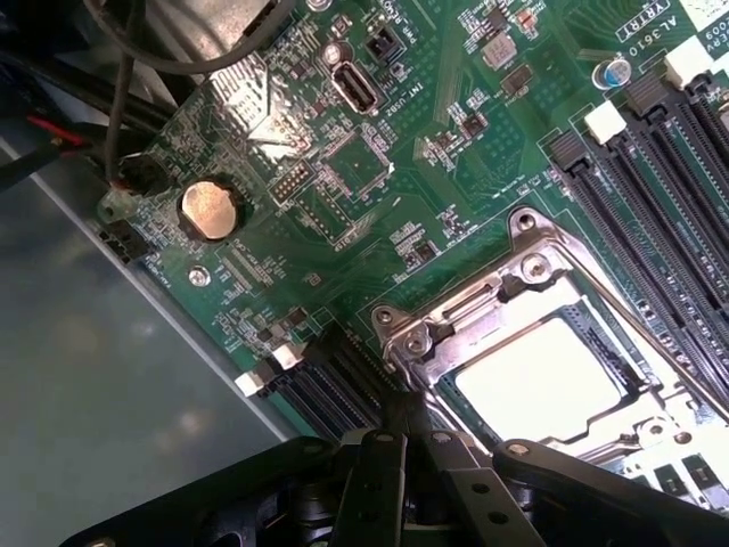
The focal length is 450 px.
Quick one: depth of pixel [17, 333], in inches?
Approx. 6.6 inches.

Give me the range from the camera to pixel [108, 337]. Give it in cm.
Approx. 16.5 centimeters.

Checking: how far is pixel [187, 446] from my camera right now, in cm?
Approx. 17.3 centimeters.

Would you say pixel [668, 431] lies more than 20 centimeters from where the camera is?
No.

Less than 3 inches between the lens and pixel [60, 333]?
No.

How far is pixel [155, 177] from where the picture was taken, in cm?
Approx. 14.7 centimeters.

